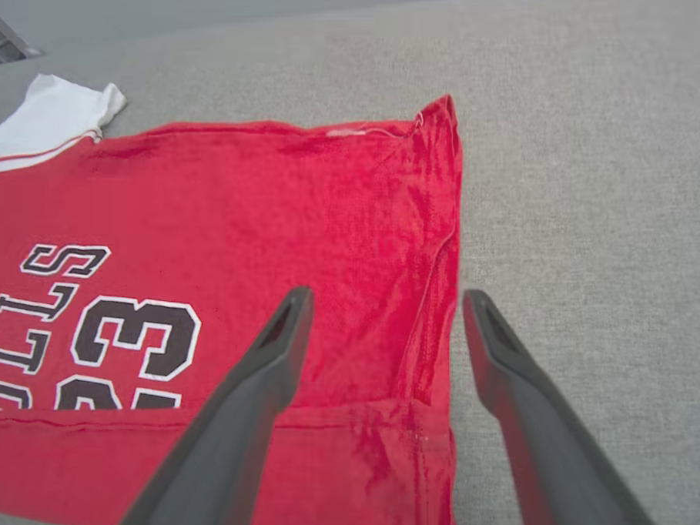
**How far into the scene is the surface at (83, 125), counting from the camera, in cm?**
32.4 centimetres

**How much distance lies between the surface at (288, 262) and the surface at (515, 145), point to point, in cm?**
15.9 centimetres

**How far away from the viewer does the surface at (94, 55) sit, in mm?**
401 millimetres

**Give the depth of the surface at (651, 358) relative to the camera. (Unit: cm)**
16.9 centimetres

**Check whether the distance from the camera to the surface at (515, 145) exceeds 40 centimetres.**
no

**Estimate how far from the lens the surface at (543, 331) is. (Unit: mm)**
183 millimetres

